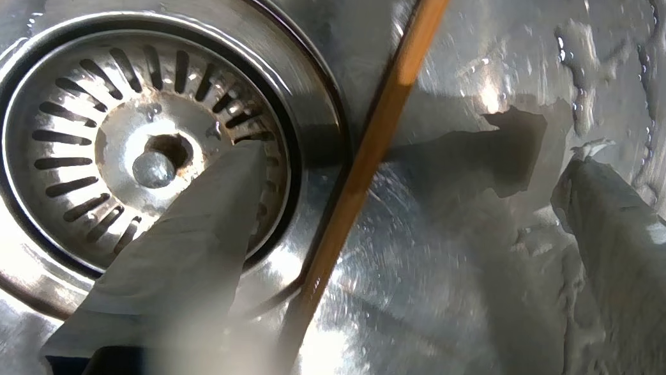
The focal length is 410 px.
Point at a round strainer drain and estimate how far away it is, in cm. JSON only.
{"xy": [131, 105], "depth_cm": 12.9}
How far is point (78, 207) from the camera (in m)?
0.134
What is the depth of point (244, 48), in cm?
12.8
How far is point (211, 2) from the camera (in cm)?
12.3
